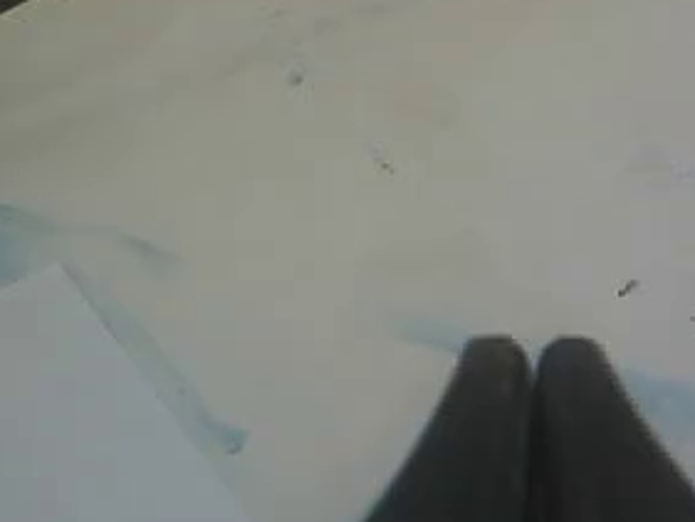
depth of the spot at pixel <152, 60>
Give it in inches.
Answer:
19.7 inches
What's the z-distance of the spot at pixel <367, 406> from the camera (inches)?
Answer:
13.5 inches
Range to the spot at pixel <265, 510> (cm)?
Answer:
32.4 centimetres
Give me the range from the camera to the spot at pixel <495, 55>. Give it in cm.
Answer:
45.8 centimetres
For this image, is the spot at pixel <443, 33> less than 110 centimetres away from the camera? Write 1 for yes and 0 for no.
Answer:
1
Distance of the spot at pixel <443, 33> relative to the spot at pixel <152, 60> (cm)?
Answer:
11.8 centimetres
